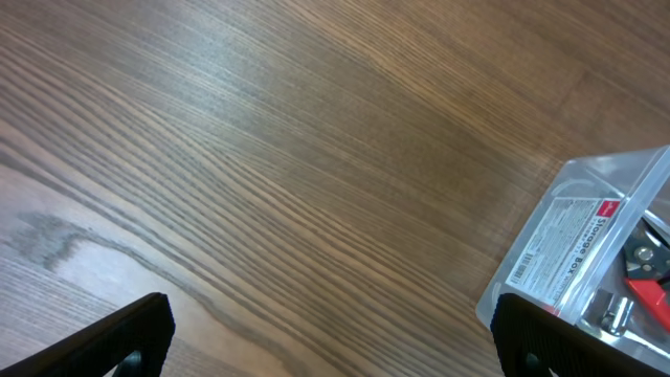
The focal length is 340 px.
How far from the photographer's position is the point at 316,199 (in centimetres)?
27.8

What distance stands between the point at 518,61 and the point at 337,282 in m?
0.242

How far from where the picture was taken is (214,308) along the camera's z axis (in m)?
0.277

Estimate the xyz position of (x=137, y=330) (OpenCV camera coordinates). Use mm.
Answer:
(-47, 33, 80)

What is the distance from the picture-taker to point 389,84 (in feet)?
0.913

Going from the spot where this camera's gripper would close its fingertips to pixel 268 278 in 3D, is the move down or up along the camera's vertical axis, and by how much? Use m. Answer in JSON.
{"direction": "down", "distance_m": 0.039}

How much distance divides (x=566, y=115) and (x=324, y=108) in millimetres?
211

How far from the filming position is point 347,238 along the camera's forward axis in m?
0.282

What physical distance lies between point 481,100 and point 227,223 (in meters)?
0.234

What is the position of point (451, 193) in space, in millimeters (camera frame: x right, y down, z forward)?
(98, 3, 288)

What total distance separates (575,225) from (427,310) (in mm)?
131

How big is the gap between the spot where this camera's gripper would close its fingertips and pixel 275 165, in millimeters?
192

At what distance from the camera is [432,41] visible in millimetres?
279

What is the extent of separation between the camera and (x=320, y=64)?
0.273 m

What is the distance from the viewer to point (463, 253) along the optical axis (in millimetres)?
292

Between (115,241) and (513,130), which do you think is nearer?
(115,241)

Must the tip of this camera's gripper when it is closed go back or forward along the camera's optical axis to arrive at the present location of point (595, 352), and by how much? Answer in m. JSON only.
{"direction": "back", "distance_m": 0.034}

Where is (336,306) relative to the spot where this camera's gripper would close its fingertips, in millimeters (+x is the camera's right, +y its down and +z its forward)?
(1, 64, 190)

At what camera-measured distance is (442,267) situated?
29.1 cm

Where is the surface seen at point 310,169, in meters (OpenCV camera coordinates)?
(-0.021, -0.017, 0.277)

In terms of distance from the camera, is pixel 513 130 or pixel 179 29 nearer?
pixel 179 29

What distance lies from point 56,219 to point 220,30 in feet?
0.642

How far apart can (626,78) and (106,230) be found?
0.457 m

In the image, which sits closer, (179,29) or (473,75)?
(179,29)

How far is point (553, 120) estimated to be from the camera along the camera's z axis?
0.956ft
